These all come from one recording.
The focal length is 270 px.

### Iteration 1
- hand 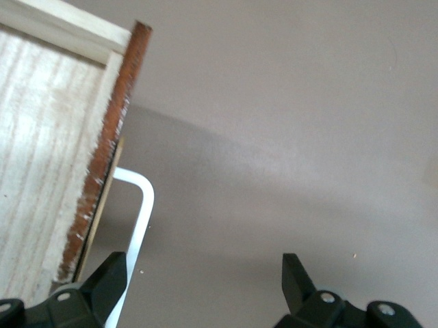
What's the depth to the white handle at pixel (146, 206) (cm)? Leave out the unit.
17.9

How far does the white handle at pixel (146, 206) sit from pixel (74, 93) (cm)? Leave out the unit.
9.6


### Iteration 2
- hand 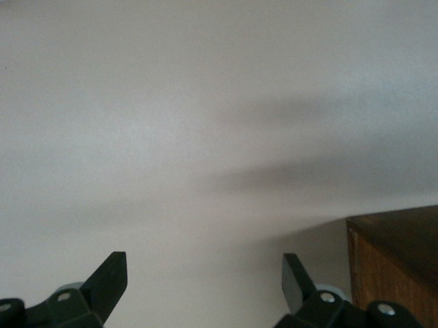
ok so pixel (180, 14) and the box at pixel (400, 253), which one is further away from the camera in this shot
pixel (180, 14)

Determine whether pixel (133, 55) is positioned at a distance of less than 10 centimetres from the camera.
no

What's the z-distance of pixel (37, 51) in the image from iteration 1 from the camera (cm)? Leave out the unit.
18.0

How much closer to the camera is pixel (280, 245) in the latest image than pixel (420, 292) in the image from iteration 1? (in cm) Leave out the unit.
7.2


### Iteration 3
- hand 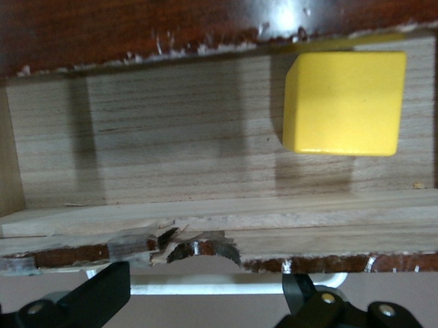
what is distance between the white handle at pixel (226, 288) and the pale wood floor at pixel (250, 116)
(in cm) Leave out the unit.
12.1


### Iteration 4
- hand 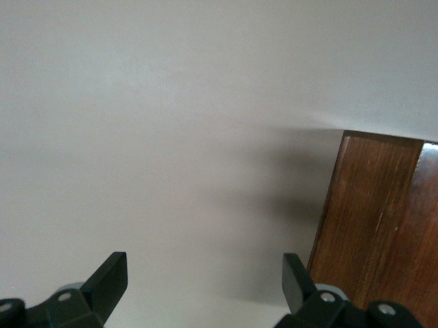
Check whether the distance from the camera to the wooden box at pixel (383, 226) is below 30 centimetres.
no

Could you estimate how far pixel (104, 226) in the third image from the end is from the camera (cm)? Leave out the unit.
39.2

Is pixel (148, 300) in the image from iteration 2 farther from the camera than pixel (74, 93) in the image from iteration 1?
yes

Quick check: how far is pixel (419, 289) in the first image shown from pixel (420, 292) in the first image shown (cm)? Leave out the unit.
0.7

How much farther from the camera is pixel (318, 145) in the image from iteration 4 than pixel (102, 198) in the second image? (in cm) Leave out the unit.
14.0

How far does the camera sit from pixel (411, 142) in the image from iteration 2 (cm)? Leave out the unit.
35.9

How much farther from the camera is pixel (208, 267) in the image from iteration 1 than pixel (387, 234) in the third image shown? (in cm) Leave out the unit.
23.0

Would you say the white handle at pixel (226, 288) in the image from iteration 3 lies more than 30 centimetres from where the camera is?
no

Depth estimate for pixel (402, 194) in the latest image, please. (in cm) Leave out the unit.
33.2

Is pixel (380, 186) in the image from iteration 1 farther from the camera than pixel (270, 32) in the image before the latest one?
yes

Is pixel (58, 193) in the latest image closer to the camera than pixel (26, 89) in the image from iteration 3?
no

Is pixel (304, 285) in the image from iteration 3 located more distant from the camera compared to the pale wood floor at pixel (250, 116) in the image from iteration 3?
no

